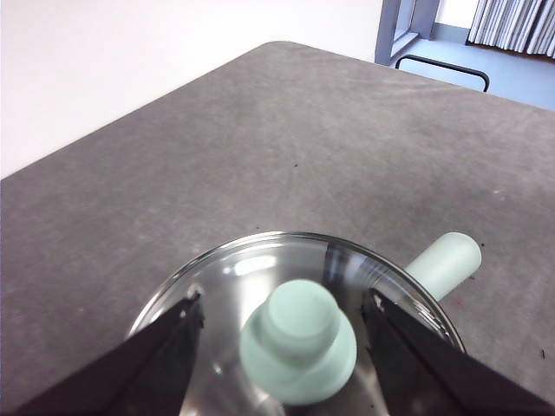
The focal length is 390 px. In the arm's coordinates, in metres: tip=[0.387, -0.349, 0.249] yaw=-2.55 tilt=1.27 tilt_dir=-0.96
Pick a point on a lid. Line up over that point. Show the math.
Lid: at (297, 341)
Spot straight below the gripper: (292, 384)
Offset right in the image ~ 0.003 m
Offset up in the image ~ 0.008 m
Image right, in the arm's axes = (cos(yaw), sin(yaw)) = (cos(-2.55), sin(-2.55)) = (-0.830, -0.558)
Image up, in the arm's axes = (-sin(yaw), cos(yaw)) = (0.558, -0.830)
Move = offset right * image right + offset up * image up = 0.003 * (-0.830, -0.558) + 0.008 * (0.558, -0.830) = (0.002, -0.008) m
New position = tip + move = (0.387, -0.349) + (0.002, -0.008) = (0.389, -0.357) m
Length of the move = sqrt(0.002**2 + (-0.008)**2) = 0.008 m
Lined up before moving (within 0.02 m)? 0.008 < 0.02, so yes
